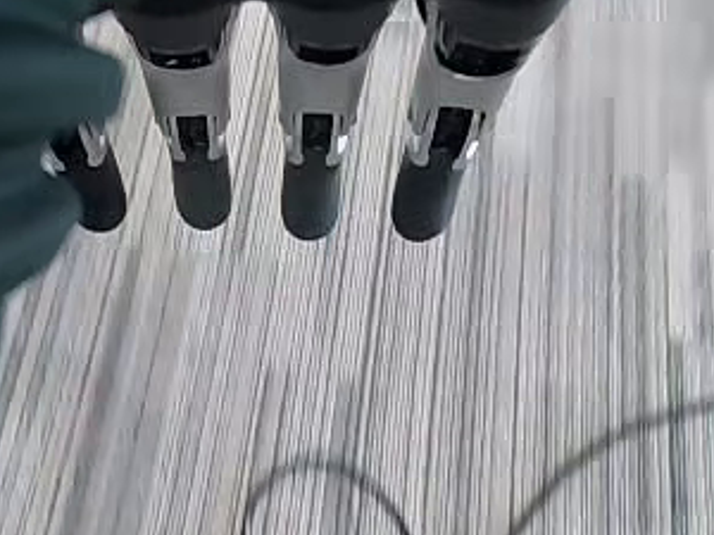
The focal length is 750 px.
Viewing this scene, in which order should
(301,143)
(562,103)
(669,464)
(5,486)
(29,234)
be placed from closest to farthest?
1. (29,234)
2. (301,143)
3. (5,486)
4. (669,464)
5. (562,103)

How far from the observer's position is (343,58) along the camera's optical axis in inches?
5.35

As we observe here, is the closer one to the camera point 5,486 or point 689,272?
point 5,486

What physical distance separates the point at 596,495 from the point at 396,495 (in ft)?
0.449

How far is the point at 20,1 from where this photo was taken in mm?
58

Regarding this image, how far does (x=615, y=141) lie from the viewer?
652 mm

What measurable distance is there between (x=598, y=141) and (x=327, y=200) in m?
0.510

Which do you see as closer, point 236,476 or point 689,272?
point 236,476

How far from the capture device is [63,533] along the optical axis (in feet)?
1.395

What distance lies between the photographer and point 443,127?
15.5 cm

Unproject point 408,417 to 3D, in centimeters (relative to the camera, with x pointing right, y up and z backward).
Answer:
(3.5, -10.2, -51.4)

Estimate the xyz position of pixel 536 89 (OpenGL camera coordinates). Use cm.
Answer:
(13.9, 13.8, -66.3)

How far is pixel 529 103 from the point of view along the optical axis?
2.150 ft

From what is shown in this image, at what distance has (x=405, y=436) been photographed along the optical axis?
0.507m

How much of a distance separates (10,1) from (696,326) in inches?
23.56

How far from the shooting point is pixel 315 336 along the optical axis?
52.8cm

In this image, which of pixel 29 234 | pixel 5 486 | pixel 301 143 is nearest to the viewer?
pixel 29 234

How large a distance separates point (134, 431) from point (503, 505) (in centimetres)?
25.0

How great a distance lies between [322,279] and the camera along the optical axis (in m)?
0.551

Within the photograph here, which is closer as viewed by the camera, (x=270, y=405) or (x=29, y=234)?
(x=29, y=234)

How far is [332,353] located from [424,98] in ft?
1.271

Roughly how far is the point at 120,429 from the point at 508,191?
345 mm

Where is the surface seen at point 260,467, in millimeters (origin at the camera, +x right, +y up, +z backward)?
(-62, -130, -475)
